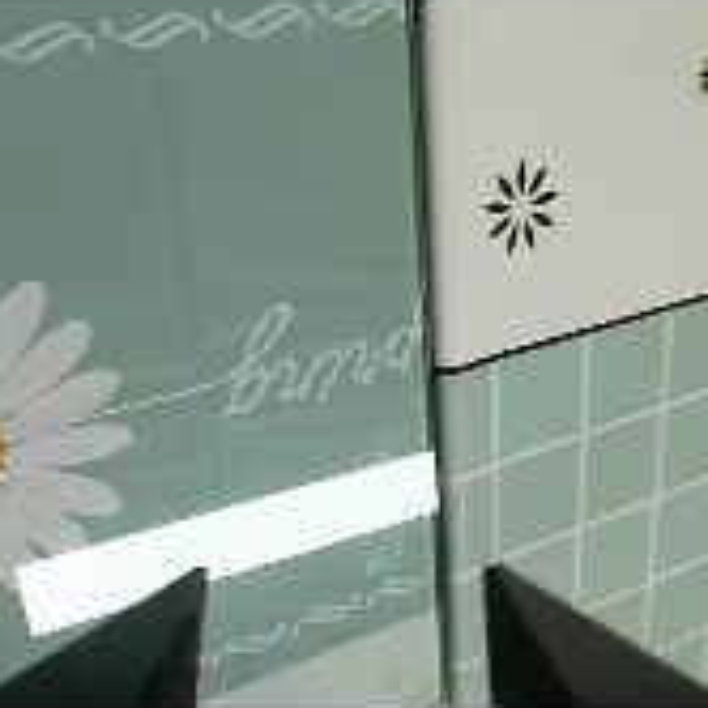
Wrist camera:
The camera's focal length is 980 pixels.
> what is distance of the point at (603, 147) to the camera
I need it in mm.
423
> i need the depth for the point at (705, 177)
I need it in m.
0.462
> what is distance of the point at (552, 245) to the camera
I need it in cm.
42.4
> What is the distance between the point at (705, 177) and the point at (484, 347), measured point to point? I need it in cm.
14.0
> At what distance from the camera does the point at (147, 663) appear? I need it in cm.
14.9
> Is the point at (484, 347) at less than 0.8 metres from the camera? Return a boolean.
true
